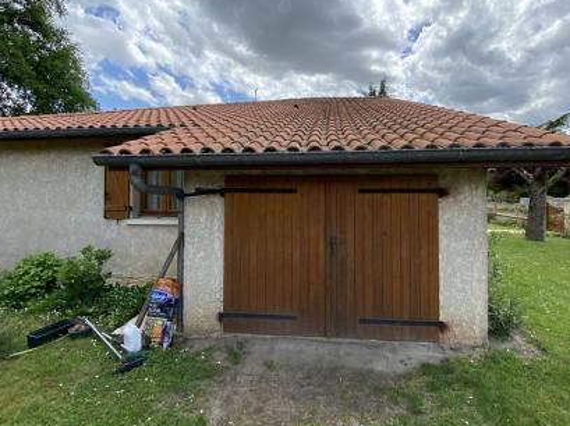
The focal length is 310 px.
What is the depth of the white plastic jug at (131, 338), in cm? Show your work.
Edges: (131, 321), (131, 353)
Actual size ~ 35.9 cm
Size in the image = 353 - 321 = 32 px
Depth = focal length * actual size / size in the image = 310 * 35.9 / 32 = 347.8 cm
